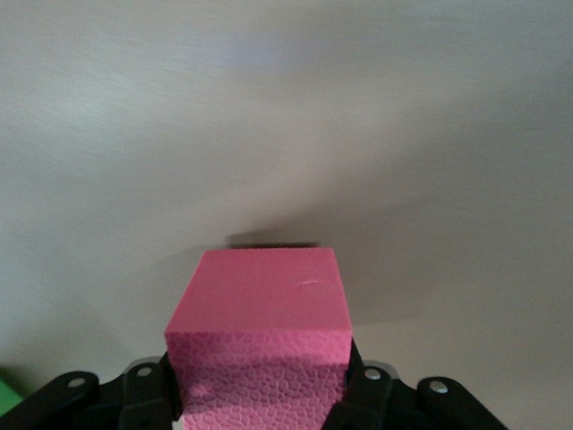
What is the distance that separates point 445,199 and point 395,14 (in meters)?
0.084

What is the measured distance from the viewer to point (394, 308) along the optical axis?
0.628 ft

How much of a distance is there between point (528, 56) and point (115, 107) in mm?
175

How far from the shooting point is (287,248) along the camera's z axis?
0.160 meters

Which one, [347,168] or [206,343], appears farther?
[347,168]

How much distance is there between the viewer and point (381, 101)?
148 millimetres

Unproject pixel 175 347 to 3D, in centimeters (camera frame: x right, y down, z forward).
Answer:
(-3.7, 4.1, 11.1)

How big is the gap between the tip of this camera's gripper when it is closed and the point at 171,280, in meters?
0.065

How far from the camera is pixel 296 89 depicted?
5.79 inches

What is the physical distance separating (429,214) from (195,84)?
0.404 feet

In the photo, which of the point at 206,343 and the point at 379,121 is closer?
the point at 206,343

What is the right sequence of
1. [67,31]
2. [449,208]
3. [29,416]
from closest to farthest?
[29,416] → [67,31] → [449,208]

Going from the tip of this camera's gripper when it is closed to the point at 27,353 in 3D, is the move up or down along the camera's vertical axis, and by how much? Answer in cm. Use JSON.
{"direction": "down", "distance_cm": 2.0}

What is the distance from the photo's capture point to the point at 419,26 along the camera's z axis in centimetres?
13.7

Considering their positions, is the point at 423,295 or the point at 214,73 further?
the point at 423,295

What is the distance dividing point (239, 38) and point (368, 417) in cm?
14.0

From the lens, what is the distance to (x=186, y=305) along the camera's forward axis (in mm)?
121

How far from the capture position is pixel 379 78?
5.69 inches

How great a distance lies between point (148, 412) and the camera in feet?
0.283

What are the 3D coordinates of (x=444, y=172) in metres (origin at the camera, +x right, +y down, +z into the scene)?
(0.072, -0.021, 0.160)

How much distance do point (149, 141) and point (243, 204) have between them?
0.169 feet

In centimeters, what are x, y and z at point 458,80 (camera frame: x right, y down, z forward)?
(7.1, -5.8, 14.4)

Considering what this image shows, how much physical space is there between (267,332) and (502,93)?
13.7 cm

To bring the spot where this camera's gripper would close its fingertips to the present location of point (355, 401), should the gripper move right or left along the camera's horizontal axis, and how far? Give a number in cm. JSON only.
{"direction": "right", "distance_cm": 2.9}

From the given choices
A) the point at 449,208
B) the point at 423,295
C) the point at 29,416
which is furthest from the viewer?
the point at 423,295

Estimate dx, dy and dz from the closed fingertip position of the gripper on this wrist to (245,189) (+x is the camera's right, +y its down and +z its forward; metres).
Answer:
(-0.010, -0.076, 0.001)

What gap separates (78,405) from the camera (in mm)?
98
